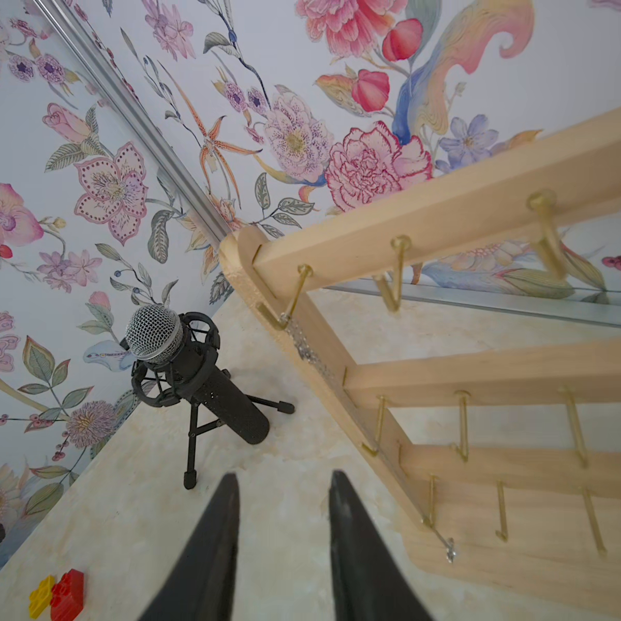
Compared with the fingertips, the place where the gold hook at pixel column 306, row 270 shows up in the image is higher.
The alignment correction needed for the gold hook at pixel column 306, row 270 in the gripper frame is 1 cm right and 3 cm up.
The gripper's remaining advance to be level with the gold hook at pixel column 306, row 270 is 7 cm.
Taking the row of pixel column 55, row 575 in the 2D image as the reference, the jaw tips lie above it.
